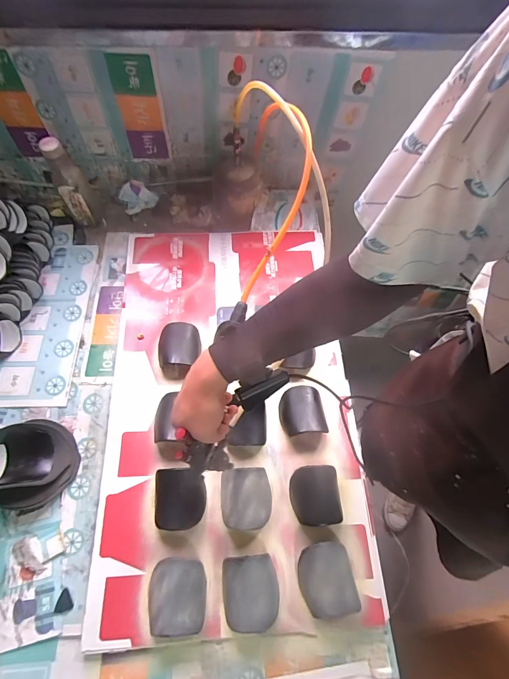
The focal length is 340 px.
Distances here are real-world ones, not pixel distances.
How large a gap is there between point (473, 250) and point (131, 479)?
1.985 feet

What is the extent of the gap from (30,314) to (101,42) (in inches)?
22.21

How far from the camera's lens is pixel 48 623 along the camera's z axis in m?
0.516

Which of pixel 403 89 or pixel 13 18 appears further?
pixel 403 89

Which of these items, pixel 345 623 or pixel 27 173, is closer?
pixel 345 623

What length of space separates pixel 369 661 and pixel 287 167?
1.044 m

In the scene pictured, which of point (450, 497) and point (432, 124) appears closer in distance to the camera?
point (432, 124)

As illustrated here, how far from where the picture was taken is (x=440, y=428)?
0.423 m

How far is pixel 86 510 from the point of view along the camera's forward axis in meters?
0.585

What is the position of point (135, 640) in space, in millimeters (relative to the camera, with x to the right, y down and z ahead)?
(-179, 452, 502)

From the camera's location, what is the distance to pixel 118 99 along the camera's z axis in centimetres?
74.7

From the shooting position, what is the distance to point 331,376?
696 mm

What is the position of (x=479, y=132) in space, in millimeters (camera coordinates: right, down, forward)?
(121, -112, 182)

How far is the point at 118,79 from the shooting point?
2.334 feet

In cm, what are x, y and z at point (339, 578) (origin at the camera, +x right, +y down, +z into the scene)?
(13.1, 36.6, 51.2)

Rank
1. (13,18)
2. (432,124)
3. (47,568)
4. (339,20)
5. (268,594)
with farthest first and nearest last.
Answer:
(339,20), (13,18), (47,568), (268,594), (432,124)

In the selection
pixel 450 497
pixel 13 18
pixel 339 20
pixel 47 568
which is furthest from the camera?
pixel 339 20

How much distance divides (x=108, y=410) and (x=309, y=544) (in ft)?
1.446

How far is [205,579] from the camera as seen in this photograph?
1.701 feet

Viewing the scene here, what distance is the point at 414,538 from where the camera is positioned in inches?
49.92

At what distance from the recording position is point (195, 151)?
86.1 centimetres

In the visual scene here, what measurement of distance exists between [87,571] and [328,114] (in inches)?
40.44

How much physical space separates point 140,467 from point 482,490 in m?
0.522
